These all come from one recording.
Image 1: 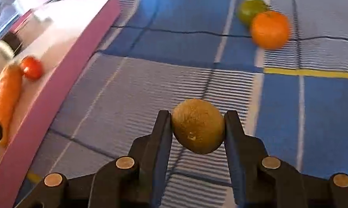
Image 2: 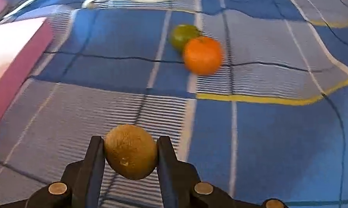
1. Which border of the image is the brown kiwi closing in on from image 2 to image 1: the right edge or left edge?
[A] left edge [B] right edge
B
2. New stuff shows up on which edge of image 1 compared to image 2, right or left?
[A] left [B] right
A
